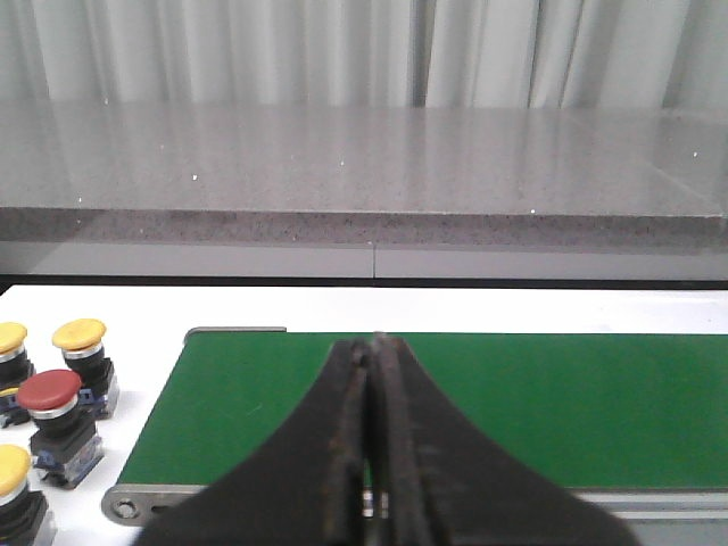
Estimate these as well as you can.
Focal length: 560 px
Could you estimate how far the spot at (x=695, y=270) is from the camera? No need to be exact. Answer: 63 centimetres
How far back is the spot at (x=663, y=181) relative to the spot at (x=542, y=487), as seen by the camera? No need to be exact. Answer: 65 centimetres
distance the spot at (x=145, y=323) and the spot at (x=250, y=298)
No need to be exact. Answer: 11 centimetres
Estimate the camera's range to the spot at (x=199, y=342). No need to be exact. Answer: 43 centimetres
